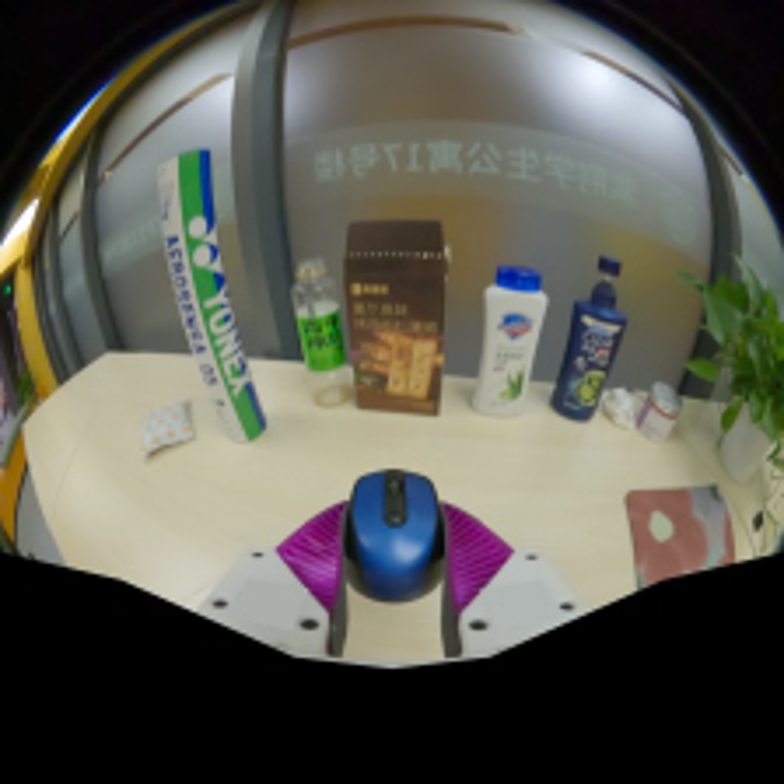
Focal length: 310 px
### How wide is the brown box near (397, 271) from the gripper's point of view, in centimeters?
11

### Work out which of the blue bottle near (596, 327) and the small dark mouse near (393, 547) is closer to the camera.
small dark mouse

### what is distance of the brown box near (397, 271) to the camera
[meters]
0.32

